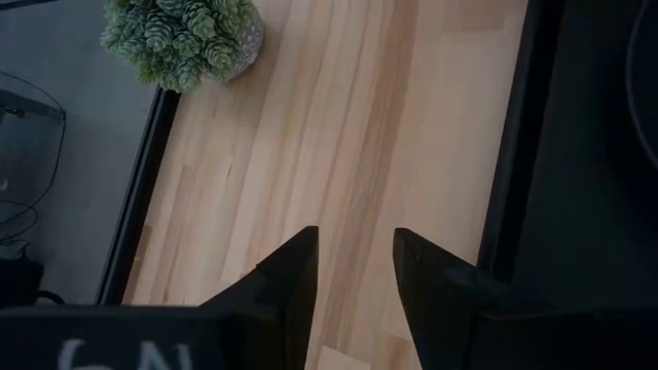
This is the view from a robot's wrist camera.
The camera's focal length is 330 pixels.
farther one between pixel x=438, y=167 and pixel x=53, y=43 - Pixel x=53, y=43
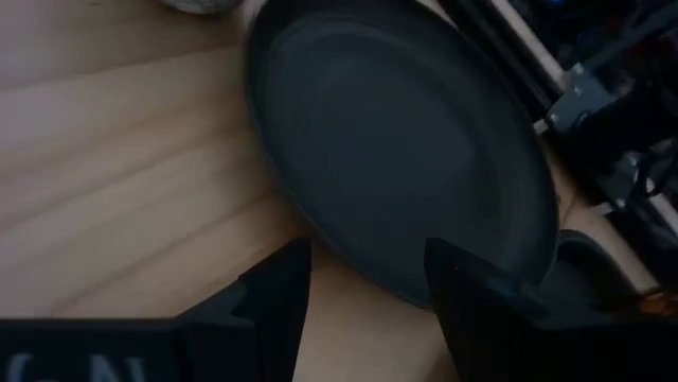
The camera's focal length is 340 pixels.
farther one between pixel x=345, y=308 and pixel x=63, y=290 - Pixel x=345, y=308
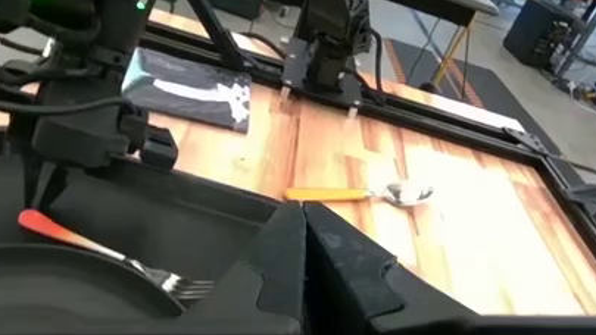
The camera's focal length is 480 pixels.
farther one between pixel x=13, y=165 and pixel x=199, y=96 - Pixel x=199, y=96
